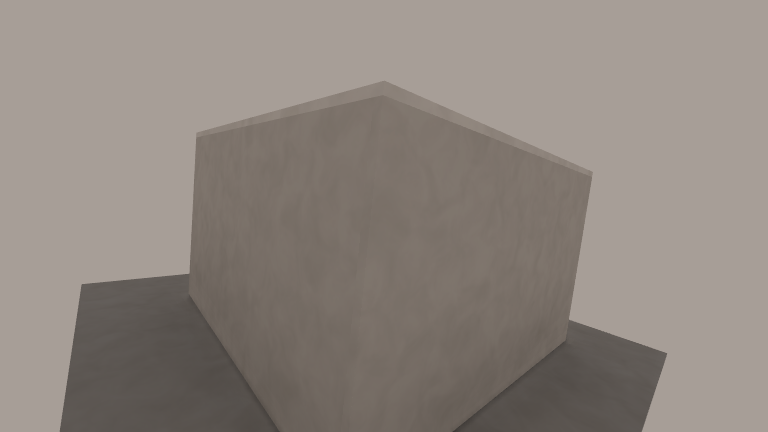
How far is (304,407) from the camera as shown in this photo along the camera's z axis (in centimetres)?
232.9

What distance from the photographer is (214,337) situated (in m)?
4.018

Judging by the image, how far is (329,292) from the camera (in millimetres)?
2104

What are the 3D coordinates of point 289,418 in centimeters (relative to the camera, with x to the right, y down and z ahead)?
(-77.6, 166.3, 250.5)

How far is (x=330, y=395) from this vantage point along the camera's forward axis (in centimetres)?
207.4

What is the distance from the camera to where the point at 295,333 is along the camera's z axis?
2453 millimetres

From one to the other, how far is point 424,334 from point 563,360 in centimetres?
327.4

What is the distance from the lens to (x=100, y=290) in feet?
16.705

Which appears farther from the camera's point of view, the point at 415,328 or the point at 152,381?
the point at 152,381

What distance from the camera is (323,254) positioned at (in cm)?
216.8

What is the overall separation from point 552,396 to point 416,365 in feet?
7.520

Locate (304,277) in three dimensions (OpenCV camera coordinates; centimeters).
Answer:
(-61.6, 47.6, 236.2)

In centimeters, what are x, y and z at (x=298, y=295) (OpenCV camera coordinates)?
(-68.1, 63.3, 242.7)

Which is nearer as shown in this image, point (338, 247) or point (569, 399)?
point (338, 247)

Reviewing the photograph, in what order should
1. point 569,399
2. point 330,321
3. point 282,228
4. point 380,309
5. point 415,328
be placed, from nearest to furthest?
point 380,309, point 330,321, point 415,328, point 282,228, point 569,399

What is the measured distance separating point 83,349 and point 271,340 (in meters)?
2.528

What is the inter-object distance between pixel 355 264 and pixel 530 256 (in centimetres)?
250.3

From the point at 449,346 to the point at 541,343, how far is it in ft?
7.892

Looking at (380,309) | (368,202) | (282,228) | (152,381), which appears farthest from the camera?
(152,381)

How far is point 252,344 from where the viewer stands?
312.4 centimetres

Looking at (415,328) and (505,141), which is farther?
(505,141)

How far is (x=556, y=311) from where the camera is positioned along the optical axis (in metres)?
4.505

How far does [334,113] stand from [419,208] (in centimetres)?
87.5
